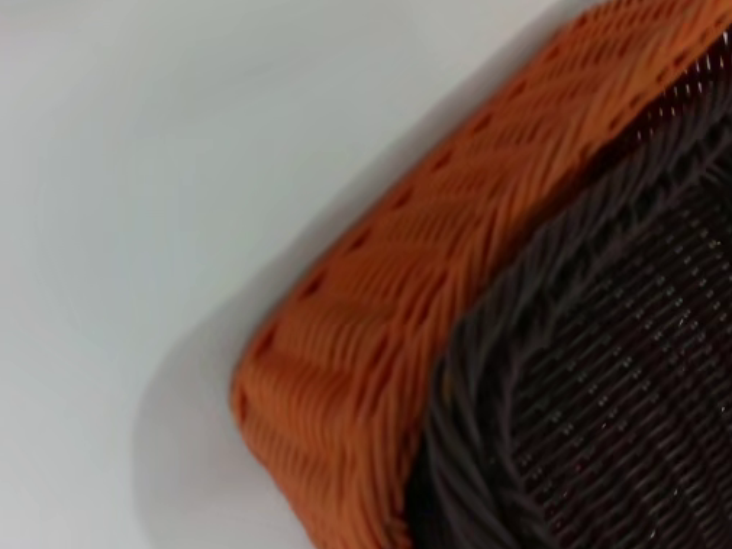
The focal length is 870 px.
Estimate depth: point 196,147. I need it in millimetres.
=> 246 mm
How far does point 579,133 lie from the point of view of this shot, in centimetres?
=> 23.9 cm
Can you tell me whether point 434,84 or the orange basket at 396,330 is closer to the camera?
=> The orange basket at 396,330
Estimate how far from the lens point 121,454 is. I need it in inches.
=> 10.0 in
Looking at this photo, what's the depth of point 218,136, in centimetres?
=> 25.1 cm
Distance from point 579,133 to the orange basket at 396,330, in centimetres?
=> 7.8 cm
